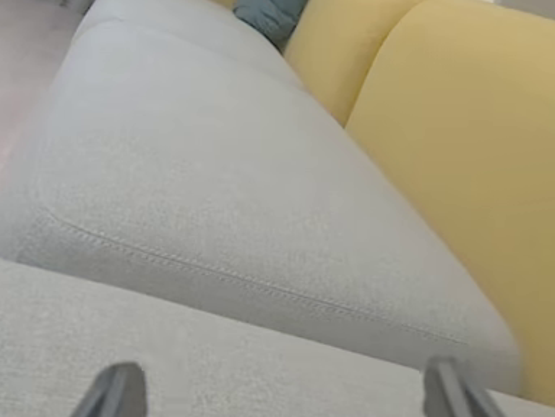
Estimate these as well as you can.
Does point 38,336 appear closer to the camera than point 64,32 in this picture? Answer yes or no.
yes

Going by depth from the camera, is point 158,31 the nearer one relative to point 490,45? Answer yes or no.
no

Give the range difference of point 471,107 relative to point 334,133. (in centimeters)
-18.2 cm.

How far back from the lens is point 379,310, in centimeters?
Looks like 68.0 cm.

